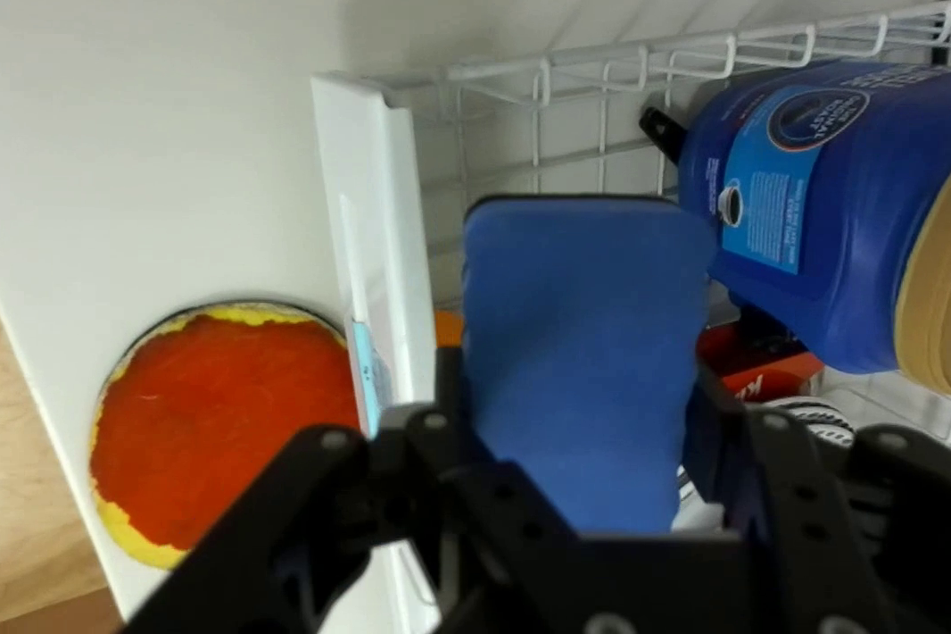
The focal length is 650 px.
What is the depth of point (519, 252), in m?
0.14
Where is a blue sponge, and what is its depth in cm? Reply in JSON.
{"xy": [586, 264], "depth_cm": 14.3}
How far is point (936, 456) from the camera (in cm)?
11.2
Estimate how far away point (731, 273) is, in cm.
39.1
